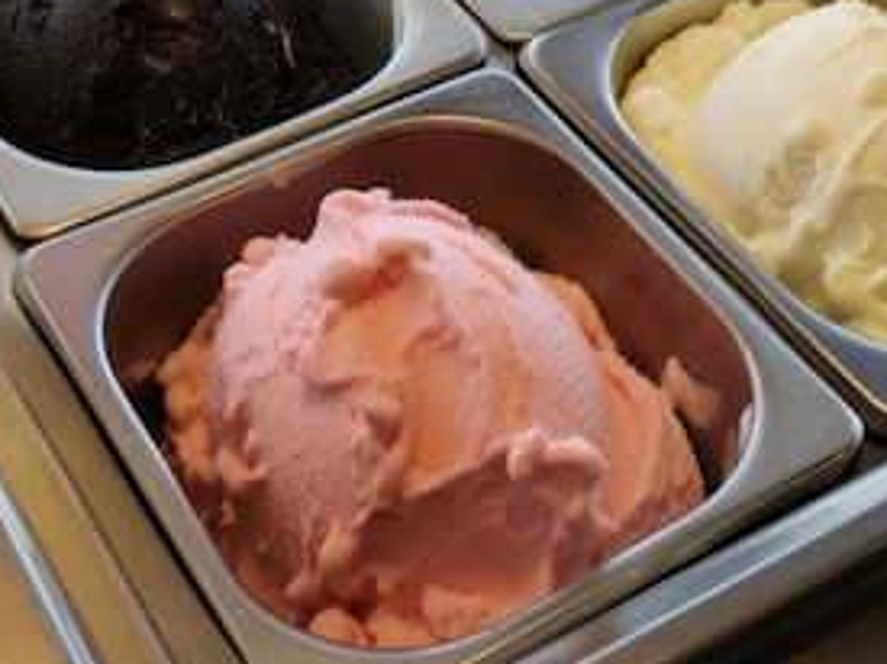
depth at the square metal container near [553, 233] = 75.5 cm
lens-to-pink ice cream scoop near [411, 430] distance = 67.5 cm
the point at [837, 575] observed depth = 64.3 cm
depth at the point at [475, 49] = 76.8 cm
